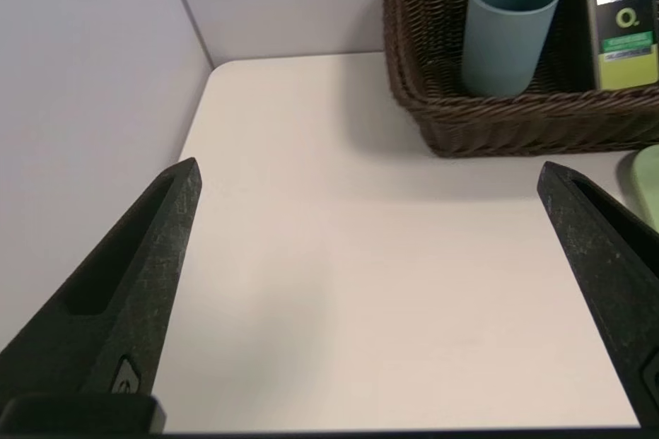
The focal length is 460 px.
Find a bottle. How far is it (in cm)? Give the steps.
Location: (622, 6)
Edges: (588, 15), (656, 6)
Apparent size = sqrt((656 - 588)^2 + (15 - 6)^2) = 69 px
True size ≈ 6.0 cm
Depth = focal length * true size / apparent size = 460 * 6.0 / 69 = 40.0 cm
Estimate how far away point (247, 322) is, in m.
0.363
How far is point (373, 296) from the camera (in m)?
0.361
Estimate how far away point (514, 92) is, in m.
0.430
